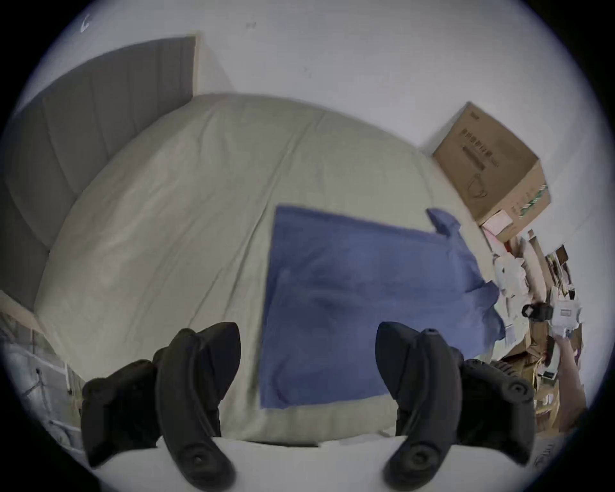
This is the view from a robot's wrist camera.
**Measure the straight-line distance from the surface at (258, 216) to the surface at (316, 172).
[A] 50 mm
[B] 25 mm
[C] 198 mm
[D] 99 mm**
C

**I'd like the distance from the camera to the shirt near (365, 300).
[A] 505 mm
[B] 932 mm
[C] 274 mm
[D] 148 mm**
C

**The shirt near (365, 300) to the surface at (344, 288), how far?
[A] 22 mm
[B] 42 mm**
B

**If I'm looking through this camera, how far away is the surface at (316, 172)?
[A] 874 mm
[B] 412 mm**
B

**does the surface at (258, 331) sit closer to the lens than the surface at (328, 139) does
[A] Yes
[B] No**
A

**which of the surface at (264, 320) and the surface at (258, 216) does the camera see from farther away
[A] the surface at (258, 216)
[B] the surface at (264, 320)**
A

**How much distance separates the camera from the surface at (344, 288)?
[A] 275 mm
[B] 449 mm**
A

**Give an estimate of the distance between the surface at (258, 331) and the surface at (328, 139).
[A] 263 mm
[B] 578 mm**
B

